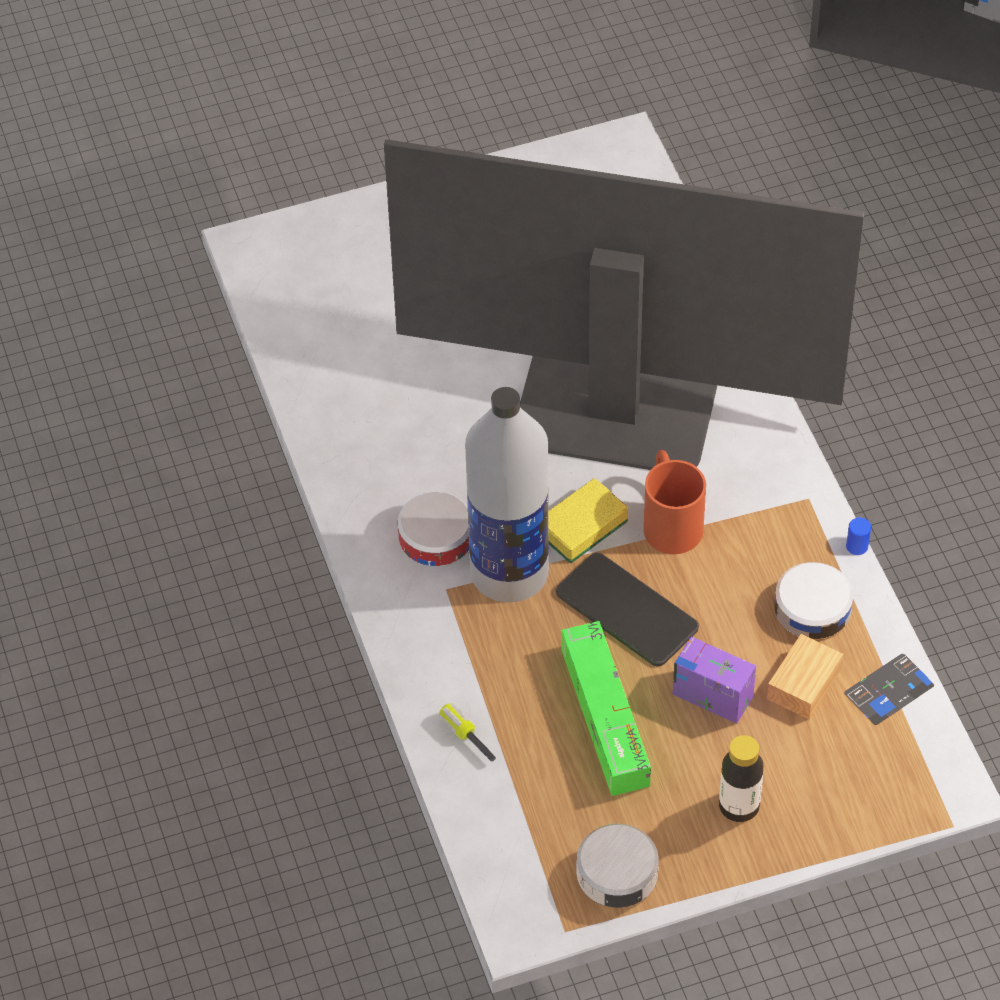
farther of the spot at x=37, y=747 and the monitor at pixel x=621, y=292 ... the spot at x=37, y=747
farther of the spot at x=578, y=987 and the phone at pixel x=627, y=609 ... the spot at x=578, y=987
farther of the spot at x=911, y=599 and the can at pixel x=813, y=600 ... the spot at x=911, y=599
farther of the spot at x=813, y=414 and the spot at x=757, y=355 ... the spot at x=813, y=414
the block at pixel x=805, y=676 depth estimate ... 11 feet
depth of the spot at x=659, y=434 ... 12 feet
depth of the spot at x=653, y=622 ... 11 feet
